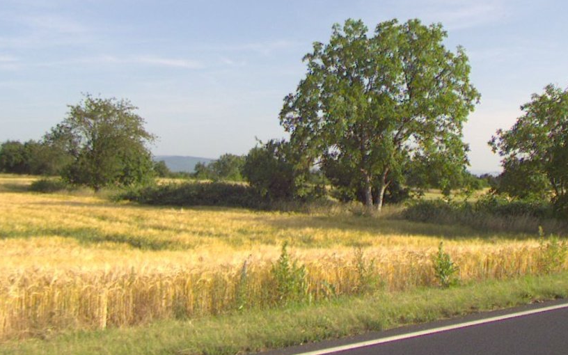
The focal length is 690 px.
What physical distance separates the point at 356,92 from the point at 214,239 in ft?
51.9

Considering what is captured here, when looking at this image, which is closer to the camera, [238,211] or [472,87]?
[238,211]

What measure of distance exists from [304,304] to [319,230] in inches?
587

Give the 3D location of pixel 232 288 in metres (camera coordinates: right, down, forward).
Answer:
(-0.79, 1.65, 10.62)

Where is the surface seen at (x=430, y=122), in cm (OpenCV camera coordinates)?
(784, -279, 3706)

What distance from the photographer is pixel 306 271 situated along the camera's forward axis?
37.8 ft

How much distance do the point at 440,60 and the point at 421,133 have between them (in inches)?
167

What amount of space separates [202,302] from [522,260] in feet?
28.5

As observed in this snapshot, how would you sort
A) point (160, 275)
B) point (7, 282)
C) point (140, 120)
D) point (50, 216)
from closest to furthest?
1. point (7, 282)
2. point (160, 275)
3. point (50, 216)
4. point (140, 120)

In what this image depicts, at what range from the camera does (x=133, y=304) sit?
9868mm

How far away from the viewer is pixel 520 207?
3284 centimetres

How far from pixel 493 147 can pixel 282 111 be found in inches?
570

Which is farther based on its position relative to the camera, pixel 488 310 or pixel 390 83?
pixel 390 83

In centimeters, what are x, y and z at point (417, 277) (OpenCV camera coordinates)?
(265, 191, 1365)

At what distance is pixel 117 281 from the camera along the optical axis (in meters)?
9.77

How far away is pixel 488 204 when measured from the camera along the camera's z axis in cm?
3312

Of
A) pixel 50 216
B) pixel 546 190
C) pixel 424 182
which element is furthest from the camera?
pixel 424 182

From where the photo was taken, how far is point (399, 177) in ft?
127

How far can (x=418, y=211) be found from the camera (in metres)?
32.4

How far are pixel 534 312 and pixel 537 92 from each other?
35.4 meters

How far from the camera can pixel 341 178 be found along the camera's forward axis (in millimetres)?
48070

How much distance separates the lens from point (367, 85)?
3820 cm
